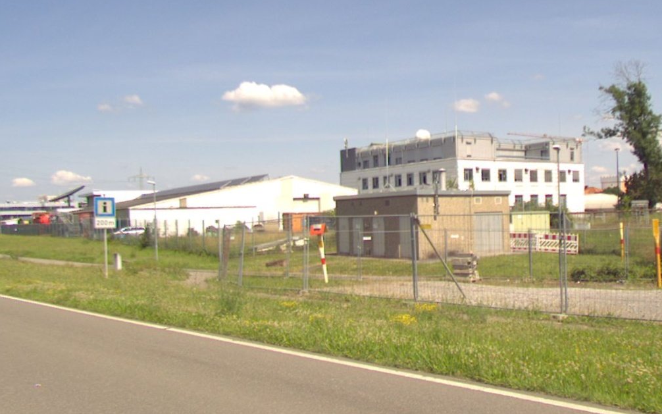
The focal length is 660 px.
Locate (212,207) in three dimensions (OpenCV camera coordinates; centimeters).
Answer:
(-1370, 2, 8058)

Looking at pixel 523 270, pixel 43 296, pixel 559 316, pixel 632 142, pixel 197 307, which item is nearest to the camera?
pixel 559 316

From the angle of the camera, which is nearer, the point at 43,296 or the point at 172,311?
the point at 172,311

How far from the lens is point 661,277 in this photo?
72.1 ft

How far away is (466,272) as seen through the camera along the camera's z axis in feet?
77.5

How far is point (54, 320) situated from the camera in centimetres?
1168

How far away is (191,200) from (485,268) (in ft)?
187

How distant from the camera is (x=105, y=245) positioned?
62.2 metres

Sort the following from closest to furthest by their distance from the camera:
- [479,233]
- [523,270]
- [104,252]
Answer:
[523,270], [479,233], [104,252]

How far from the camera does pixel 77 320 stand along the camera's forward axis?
1181 cm

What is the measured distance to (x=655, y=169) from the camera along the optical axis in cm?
7170

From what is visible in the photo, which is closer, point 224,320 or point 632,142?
point 224,320

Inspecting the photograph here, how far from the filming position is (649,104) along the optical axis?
2824 inches

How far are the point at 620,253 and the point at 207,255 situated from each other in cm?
2438

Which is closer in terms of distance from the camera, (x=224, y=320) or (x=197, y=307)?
(x=224, y=320)

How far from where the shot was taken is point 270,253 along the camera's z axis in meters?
41.9

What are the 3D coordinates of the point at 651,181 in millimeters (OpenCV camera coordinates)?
(38443, -3046, 74627)

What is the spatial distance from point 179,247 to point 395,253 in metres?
19.1

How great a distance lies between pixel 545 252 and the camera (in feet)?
108

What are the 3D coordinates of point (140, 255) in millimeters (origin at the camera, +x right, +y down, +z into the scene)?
(-13879, 3494, 50903)

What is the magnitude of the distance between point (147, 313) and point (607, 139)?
74794mm

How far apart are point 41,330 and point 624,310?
33.8ft

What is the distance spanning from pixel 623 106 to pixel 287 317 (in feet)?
250
